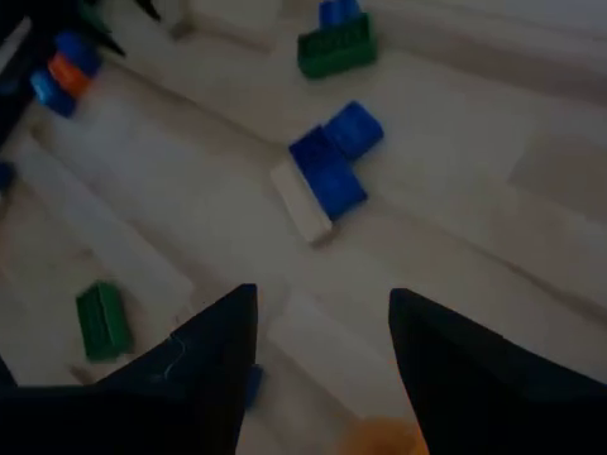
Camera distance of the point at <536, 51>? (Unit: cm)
It's about 29.1 centimeters away.

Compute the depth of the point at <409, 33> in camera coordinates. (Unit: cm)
Looks like 33.8 centimeters.

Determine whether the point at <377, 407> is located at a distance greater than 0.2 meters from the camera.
Yep

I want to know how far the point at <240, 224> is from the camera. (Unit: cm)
The depth is 34.7 centimeters.

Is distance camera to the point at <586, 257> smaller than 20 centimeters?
Nope

